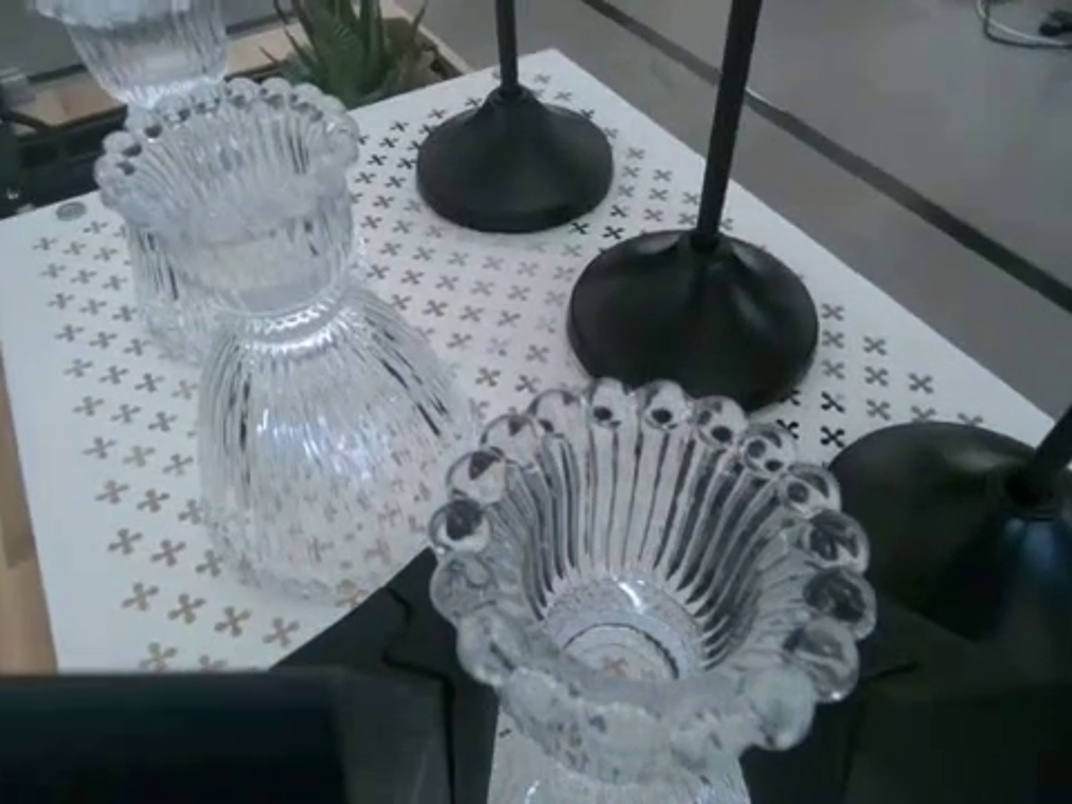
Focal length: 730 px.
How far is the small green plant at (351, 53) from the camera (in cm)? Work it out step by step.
True span ≈ 9.2 cm
Edge pixels: (289, 53), (432, 53)
Span in the image = 432 - 289 = 143 px
Distance from the camera = focal length · true span / span in the image = 730 · 9.2 / 143 = 47.0 cm
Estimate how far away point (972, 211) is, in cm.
180.0
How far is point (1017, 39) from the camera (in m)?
2.303
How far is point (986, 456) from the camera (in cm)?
15.0
